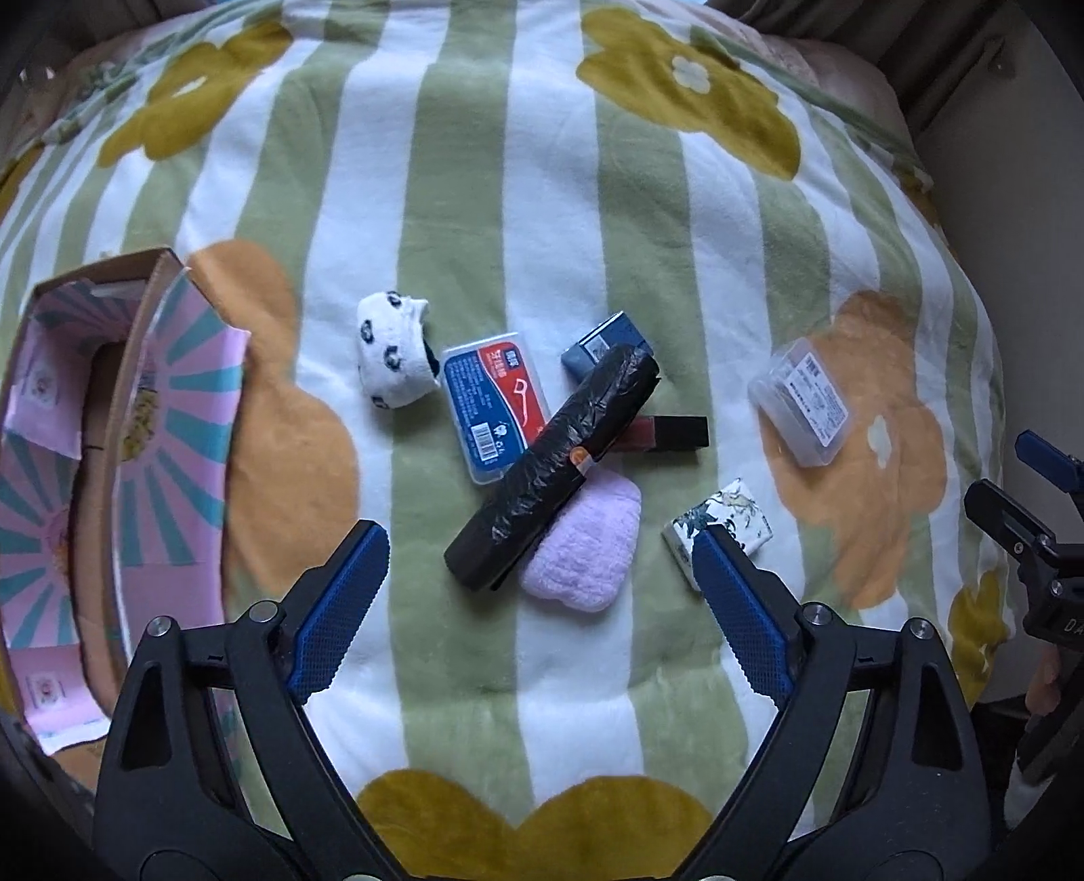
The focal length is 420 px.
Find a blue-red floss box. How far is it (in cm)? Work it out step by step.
Pixel: (494, 406)
Edge pixels: (454, 420), (538, 396)
Size in pixels = sqrt((538 - 454)^2 + (420 - 396)^2) = 87 px
Actual size ≈ 4.7 cm
Depth = focal length * actual size / size in pixels = 420 * 4.7 / 87 = 22.7 cm
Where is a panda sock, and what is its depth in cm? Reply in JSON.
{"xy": [397, 358], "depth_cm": 20.6}
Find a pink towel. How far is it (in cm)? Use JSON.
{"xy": [585, 549], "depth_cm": 19.6}
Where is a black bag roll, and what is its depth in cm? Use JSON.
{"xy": [553, 467], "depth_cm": 19.3}
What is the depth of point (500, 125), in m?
0.25
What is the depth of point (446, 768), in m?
0.17
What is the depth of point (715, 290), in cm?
27.5
